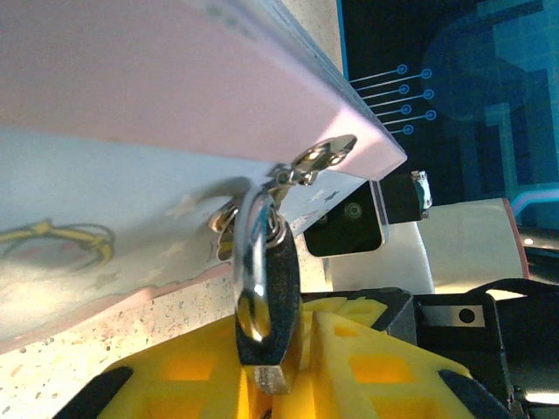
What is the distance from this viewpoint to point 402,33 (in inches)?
24.17

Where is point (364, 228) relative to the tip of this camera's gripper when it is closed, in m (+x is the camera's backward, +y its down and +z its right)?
(-0.068, -0.025, 0.039)

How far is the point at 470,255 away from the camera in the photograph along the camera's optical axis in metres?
0.346

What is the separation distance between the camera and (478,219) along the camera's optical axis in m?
0.373

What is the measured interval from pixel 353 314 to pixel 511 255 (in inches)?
11.23

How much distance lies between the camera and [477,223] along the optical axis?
1.212 feet

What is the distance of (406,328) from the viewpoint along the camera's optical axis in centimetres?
11.9

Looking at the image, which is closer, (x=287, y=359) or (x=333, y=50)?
(x=287, y=359)

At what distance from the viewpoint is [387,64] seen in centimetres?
62.5

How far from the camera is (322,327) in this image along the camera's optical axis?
8.0 cm

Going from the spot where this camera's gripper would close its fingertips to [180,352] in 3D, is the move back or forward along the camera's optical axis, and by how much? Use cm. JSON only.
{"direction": "back", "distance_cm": 2.3}

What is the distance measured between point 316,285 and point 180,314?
214 millimetres

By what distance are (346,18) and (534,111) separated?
0.373 m

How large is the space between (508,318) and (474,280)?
16.4 cm

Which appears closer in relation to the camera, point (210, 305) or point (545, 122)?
point (210, 305)

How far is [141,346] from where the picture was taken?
0.166 m

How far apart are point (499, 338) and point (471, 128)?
1.710 ft

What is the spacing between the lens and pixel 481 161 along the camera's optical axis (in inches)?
21.86

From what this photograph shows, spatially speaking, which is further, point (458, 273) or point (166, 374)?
point (458, 273)

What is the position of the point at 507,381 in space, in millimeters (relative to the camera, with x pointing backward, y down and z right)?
(-127, 65, 86)

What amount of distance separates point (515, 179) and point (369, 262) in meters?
0.495

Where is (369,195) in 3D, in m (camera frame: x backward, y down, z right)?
(-0.159, -0.007, 0.042)

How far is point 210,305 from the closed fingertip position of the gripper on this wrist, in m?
0.134

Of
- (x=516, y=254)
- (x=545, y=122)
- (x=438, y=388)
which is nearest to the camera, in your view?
(x=438, y=388)

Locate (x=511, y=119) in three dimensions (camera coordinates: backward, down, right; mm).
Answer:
(-538, -144, 371)

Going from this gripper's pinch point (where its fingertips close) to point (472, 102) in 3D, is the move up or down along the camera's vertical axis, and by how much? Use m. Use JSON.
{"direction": "up", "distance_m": 0.212}

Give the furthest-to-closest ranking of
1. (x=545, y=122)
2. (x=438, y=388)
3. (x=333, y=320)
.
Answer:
(x=545, y=122), (x=333, y=320), (x=438, y=388)
